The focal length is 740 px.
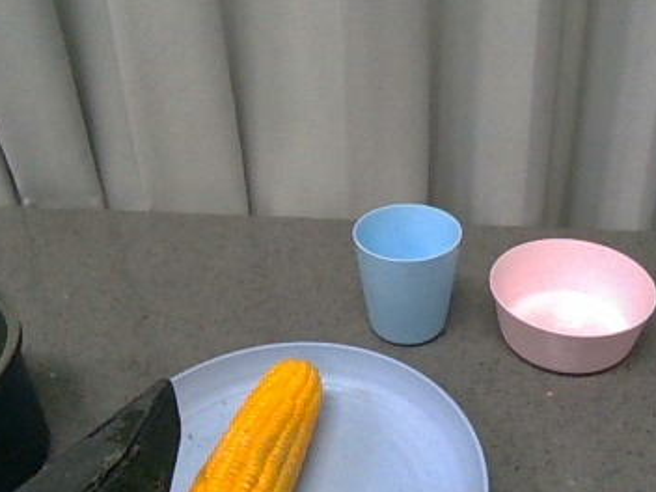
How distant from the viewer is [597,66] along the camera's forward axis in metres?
0.635

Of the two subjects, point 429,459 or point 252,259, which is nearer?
point 429,459

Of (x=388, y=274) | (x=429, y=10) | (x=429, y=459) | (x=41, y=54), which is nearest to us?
(x=429, y=459)

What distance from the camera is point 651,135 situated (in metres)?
0.628

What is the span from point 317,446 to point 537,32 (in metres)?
0.375

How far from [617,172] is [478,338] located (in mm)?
237

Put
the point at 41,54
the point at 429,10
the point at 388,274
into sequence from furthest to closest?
1. the point at 41,54
2. the point at 429,10
3. the point at 388,274

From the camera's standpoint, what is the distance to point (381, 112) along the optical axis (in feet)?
2.131

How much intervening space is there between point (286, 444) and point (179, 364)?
15.7 cm

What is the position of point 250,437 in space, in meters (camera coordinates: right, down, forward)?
(-0.041, 0.103, 0.410)

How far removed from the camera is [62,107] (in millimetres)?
700

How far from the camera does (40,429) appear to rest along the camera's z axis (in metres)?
0.485

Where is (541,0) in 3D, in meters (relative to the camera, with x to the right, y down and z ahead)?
(0.173, -0.200, 0.585)

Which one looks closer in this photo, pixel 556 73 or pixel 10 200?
pixel 556 73

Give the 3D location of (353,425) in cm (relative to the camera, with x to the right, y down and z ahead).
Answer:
(1.7, 11.4, 47.4)

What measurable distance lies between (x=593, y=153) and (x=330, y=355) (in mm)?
338

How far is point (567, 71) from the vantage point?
0.639 meters

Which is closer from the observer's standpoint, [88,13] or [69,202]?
[88,13]

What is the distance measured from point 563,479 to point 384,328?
0.560ft

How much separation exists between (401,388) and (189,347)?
0.172m

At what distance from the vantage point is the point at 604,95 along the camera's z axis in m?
0.641

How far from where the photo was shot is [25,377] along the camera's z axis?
46.7 centimetres

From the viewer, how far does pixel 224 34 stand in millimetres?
650
